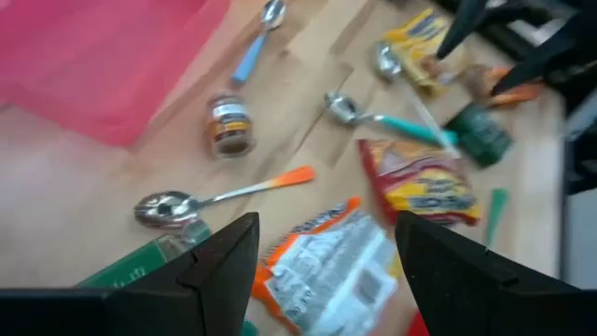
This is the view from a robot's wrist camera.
<question>If this image had been mistakenly mirrored left-to-right, on which side of the yellow packet located at (x=415, y=38) would the light blue handle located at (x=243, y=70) appear, right or left?
A: right
B: left</question>
<answer>A</answer>
<question>Approaching the yellow packet located at (x=415, y=38) to sweep it apart from the light blue handle: come at it from the right or left, in camera terms?
A: right
B: left</question>
<answer>B</answer>
